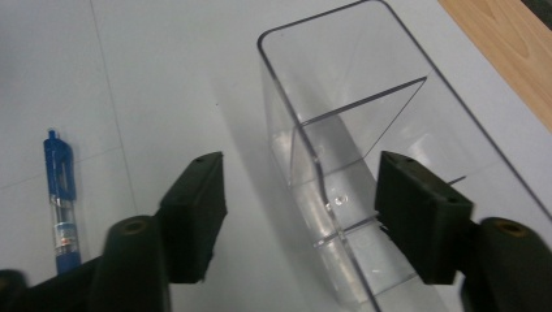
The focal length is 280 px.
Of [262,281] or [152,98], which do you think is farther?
[152,98]

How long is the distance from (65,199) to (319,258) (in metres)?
0.174

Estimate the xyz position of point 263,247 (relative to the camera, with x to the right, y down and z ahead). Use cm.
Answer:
(-0.8, 6.0, 18.4)

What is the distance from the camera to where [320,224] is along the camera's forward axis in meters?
0.188

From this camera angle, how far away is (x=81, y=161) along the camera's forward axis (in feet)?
0.674

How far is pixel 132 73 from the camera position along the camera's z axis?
0.762ft

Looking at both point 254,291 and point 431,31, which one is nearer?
point 254,291

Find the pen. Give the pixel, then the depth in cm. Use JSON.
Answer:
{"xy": [60, 195], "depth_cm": 18.9}

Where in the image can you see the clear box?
[339,122]

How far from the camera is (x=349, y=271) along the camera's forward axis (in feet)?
0.584

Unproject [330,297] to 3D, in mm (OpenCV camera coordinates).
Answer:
(34, 87, 173)

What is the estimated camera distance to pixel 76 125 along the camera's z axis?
0.709ft

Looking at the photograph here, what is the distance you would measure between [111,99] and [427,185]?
23.3 cm

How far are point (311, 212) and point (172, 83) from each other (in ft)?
0.490

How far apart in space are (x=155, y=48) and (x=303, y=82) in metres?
0.130

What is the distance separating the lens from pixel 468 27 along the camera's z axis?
0.270 meters

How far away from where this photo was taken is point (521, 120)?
21.5 cm

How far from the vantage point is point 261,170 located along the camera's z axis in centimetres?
20.2

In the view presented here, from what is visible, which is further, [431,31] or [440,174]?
[431,31]
